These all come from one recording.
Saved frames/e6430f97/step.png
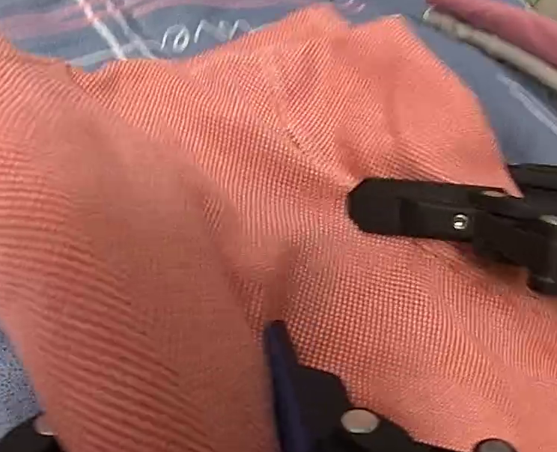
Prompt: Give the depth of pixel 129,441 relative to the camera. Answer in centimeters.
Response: 6.5 cm

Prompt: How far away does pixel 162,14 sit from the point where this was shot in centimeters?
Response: 24.6 cm

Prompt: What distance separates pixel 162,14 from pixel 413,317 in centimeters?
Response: 21.7 cm

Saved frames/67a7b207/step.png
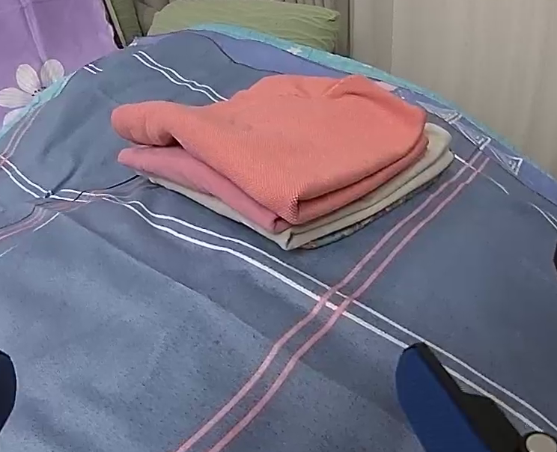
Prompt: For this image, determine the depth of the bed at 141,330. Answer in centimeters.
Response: 30.0 cm

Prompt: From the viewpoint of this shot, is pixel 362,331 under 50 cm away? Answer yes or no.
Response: yes

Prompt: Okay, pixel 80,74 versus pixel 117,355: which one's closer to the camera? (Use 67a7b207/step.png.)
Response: pixel 117,355

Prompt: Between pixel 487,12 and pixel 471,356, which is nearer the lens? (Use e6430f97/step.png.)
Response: pixel 471,356

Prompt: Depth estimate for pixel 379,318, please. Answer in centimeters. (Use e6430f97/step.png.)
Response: 13.7 cm

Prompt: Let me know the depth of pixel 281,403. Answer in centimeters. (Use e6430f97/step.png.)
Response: 9.0 cm

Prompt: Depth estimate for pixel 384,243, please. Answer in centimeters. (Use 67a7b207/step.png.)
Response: 38.1 cm

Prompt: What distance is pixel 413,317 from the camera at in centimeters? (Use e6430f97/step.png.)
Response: 13.9 cm

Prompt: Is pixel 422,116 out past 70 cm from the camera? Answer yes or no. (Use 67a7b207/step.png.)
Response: no

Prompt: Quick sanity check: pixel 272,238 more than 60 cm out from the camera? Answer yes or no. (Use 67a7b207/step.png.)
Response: no

